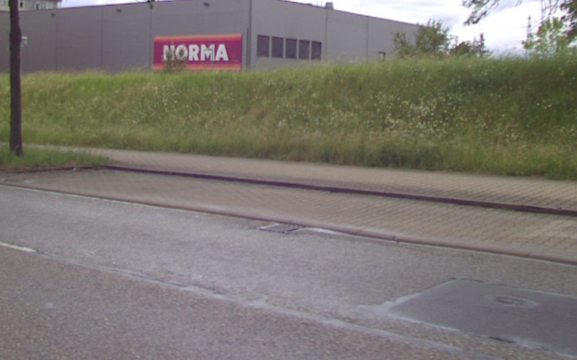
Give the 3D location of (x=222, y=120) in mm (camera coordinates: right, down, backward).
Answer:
(-1958, -1711, -21381)

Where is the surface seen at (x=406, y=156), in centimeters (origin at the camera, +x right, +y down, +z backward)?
(232, -49, -1467)

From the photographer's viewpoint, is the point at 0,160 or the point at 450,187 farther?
the point at 0,160

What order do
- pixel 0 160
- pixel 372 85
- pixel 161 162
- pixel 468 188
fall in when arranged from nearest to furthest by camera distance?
pixel 468 188, pixel 0 160, pixel 161 162, pixel 372 85

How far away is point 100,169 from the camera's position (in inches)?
608

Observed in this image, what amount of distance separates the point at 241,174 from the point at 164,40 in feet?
212

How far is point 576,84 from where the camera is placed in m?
17.0

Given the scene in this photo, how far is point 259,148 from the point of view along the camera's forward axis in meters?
17.1

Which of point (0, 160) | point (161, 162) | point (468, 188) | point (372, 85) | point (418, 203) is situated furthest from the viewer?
point (372, 85)

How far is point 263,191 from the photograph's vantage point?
1269cm

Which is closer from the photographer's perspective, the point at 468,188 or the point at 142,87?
the point at 468,188

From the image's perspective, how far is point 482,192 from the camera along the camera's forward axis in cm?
1149

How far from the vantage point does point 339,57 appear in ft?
75.6

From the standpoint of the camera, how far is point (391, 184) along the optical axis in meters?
12.7

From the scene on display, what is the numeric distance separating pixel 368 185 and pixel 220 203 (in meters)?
2.64

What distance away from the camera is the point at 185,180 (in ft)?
46.1

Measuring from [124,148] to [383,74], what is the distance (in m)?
7.58

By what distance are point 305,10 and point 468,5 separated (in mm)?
59991

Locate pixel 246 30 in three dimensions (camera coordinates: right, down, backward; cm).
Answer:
(-416, -1414, -6988)

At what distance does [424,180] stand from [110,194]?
551 centimetres

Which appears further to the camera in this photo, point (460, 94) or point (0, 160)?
point (460, 94)

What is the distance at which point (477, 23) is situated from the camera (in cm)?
1878

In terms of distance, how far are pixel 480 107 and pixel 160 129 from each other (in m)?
9.70
